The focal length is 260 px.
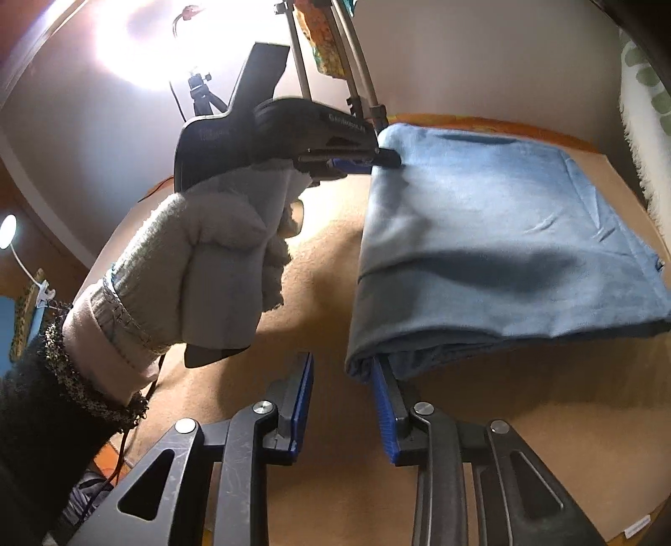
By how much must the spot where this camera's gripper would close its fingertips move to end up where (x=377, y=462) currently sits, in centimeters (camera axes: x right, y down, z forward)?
(2.1, 5.9, -0.8)

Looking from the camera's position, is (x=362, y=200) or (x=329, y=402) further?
(x=362, y=200)

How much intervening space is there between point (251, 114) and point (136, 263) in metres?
0.10

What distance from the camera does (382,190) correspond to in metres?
0.18

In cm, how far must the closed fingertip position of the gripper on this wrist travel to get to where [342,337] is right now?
4.2

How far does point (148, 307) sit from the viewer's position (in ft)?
0.38

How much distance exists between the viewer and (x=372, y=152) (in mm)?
163

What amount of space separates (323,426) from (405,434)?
8.7cm

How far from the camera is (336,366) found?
0.524 feet

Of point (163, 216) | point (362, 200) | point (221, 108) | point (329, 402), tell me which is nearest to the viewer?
point (163, 216)

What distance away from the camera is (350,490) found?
114 mm

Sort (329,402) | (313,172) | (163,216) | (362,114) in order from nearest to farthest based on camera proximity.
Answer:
(163,216), (329,402), (313,172), (362,114)

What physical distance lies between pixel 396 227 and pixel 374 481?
152 mm

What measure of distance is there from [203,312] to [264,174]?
0.08m

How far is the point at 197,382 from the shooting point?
0.18 meters

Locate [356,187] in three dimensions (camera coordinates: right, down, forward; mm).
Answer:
(20, -111, 263)

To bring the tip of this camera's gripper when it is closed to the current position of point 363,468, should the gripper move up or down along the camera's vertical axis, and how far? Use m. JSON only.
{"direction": "down", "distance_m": 0.062}

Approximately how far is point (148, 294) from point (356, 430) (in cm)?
13.9

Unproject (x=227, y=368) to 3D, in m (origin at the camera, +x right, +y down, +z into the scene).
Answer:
(-0.083, 0.057, 0.178)

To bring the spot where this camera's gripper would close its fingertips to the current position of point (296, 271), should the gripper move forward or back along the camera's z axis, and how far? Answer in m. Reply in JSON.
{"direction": "forward", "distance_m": 0.086}

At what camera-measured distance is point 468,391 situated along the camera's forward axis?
130mm

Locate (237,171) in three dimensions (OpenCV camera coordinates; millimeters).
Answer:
(-51, -62, 116)

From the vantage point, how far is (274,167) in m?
0.12

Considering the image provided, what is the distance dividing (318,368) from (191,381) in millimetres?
111

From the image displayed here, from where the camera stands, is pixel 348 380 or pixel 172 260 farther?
pixel 348 380

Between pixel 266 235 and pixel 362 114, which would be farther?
pixel 362 114

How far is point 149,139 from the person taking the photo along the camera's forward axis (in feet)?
1.75
